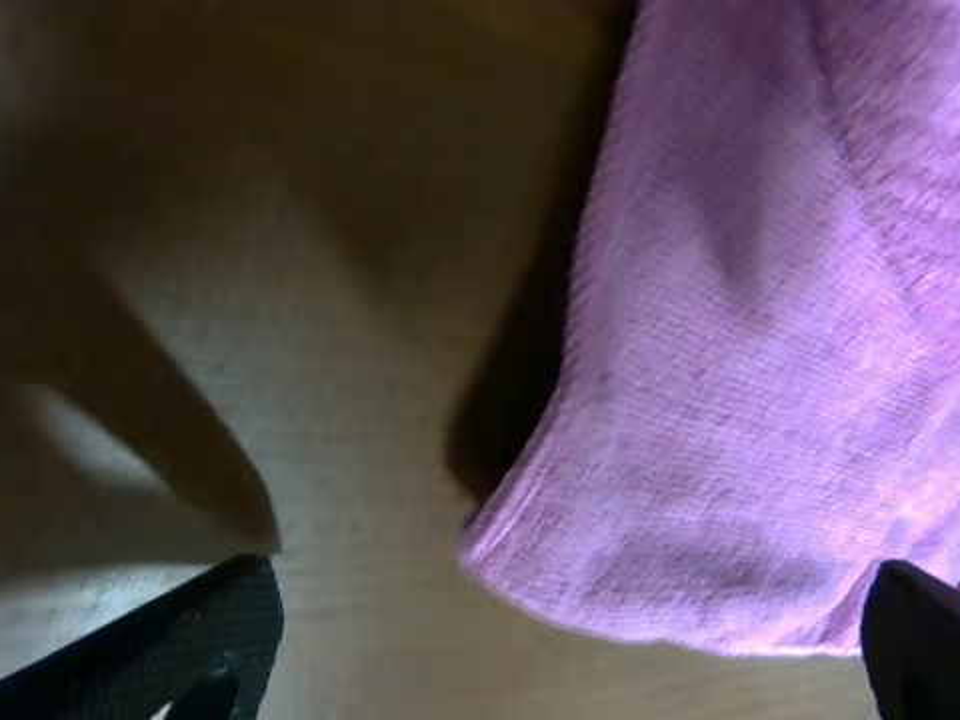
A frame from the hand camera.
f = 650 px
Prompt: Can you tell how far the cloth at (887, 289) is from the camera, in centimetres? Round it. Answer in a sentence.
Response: That's 15 cm.

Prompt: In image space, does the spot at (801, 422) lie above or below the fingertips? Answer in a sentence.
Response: The spot at (801, 422) appears above the fingertips in the photo.

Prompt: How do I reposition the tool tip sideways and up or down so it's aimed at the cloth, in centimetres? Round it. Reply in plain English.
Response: 8 cm right and 2 cm up to line up with the cloth.

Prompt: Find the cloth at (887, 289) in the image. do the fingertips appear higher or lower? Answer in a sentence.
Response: The fingertips are lower in the image.

